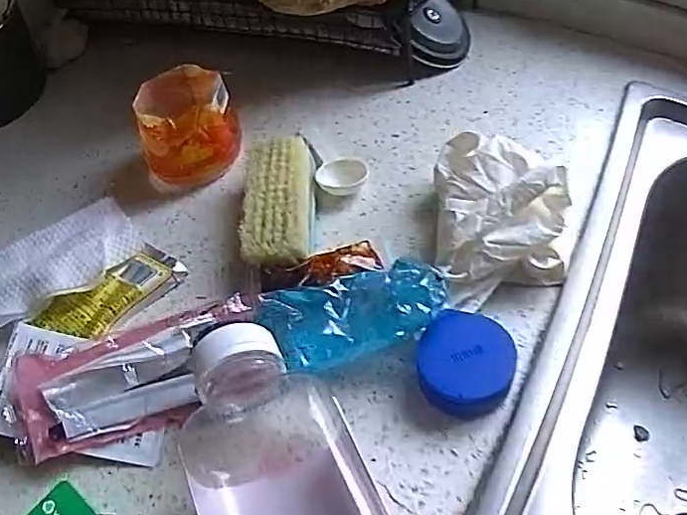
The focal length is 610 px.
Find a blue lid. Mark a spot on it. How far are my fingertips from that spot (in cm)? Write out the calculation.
Where the fingertips would meet: pixel (403, 507), depth ≈ 12.9 cm
Blue lid: pixel (463, 353), depth ≈ 25.7 cm
Forward = object depth - fingertip depth = 25.7 - 12.9 = 12.8 cm
Right of the fingertips ≈ 2.6 cm
Down from the fingertips ≈ -3.1 cm
Distance = √(forward² + right² + down²) = √(12.8² + 2.6² + (-3.1)²) = 13.4 cm
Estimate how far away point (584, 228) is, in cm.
31.8
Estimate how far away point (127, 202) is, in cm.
34.9
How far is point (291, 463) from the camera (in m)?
0.252
